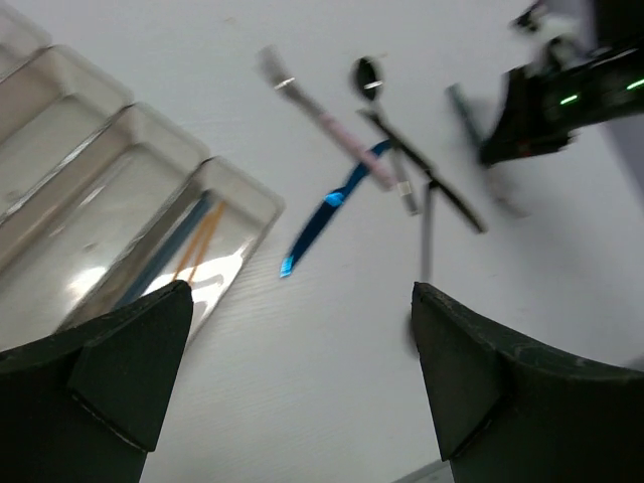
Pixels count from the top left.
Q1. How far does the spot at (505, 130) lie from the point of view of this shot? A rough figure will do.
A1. Approximately 47 centimetres.

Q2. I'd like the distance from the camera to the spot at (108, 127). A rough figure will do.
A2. I'd estimate 33 centimetres.

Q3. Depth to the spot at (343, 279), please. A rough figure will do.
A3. I'd estimate 41 centimetres.

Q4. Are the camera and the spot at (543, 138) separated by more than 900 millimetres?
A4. no

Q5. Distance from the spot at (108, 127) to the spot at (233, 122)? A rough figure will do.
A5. ~14 centimetres

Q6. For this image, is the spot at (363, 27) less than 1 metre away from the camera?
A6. yes

